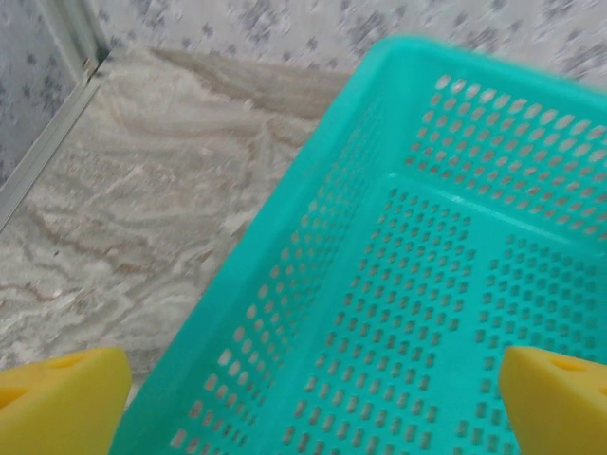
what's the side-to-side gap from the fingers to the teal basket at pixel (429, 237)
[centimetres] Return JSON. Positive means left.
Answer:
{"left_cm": -9.0}
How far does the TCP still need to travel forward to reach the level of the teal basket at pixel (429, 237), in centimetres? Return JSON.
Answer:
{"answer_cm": 18.8}
